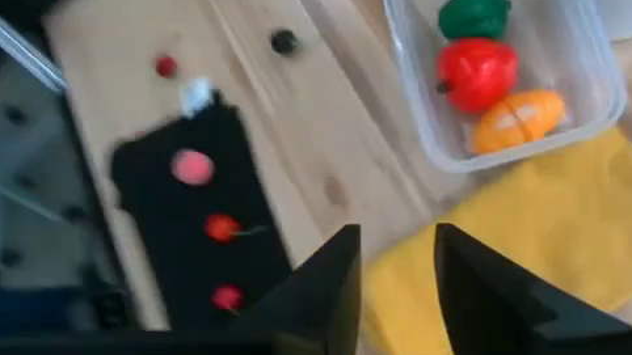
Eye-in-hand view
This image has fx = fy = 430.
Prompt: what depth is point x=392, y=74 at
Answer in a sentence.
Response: Point x=392, y=74 sits about 37.9 centimeters away.

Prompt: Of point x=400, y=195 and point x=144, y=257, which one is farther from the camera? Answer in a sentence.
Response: I think point x=144, y=257.

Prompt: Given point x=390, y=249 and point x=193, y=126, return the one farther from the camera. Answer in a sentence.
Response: I think point x=193, y=126.

